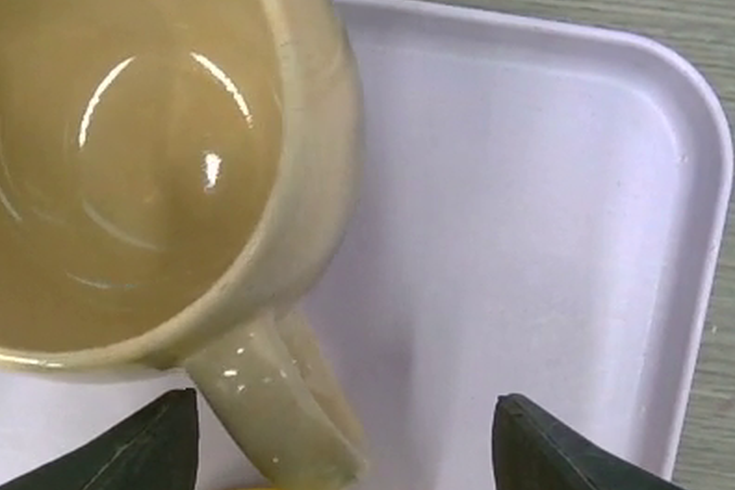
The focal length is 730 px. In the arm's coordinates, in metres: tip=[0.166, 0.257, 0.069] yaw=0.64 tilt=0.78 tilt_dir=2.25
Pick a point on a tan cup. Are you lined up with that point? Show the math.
Tan cup: at (64, 91)
Where the gripper would land if lowered vertically: (354, 366)
Gap right in the image ≈ -0.060 m
Gap up in the image ≈ 0.067 m
Image right, in the arm's axes = (cos(yaw), sin(yaw)) = (cos(0.64), sin(0.64)) = (0.802, 0.597)
Image up, in the arm's axes = (-sin(yaw), cos(yaw)) = (-0.597, 0.802)
Move = gap right * image right + gap up * image up = -0.060 * (0.802, 0.597) + 0.067 * (-0.597, 0.802) = (-0.088, 0.018) m
Target = tip + move = (0.166, 0.257) + (-0.088, 0.018) = (0.078, 0.275) m
Distance to move = sqrt((-0.088)^2 + 0.018^2) = 0.090 m
Lined up (within 0.02 m)? 0.090 >= 0.02, so no
